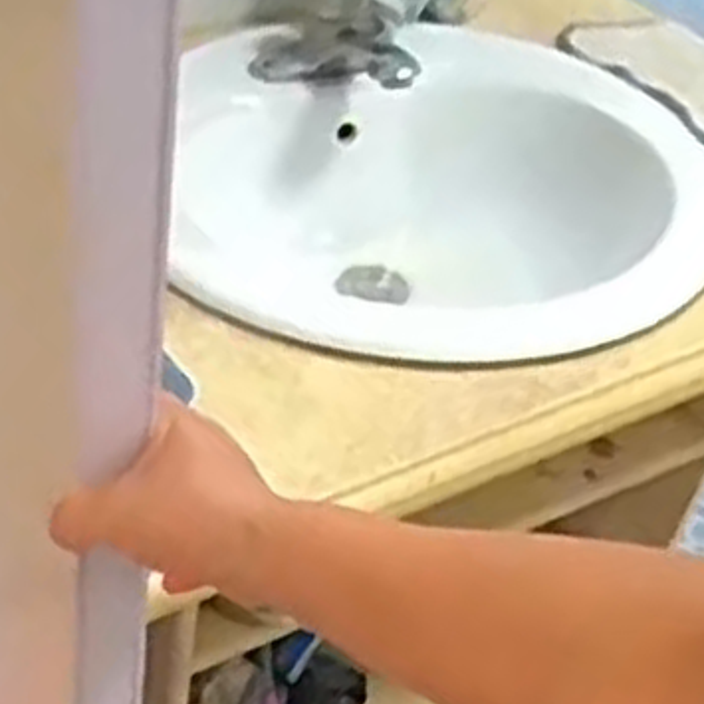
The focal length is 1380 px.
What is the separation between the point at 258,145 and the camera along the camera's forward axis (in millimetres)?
1131

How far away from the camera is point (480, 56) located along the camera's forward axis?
1.17 m

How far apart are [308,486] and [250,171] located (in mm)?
392

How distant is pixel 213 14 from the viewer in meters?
1.26

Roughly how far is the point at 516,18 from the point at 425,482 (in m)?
0.61

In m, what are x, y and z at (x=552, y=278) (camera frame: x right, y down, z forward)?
(0.159, -0.057, 1.168)

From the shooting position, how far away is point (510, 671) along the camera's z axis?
43.0 cm

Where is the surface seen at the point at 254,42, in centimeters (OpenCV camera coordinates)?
(-8.1, -24.7, 115.0)

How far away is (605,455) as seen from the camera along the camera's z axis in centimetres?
118.1

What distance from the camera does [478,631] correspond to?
0.44 metres

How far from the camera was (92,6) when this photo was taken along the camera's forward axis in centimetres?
45.4

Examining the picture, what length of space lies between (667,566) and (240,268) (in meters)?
0.73

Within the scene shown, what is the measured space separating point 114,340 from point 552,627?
0.21 metres

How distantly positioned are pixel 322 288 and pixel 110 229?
0.65 metres

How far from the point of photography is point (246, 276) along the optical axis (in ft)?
3.67

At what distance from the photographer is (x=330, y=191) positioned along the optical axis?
1.16 m

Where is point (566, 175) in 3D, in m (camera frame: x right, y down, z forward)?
(0.167, -0.137, 1.156)
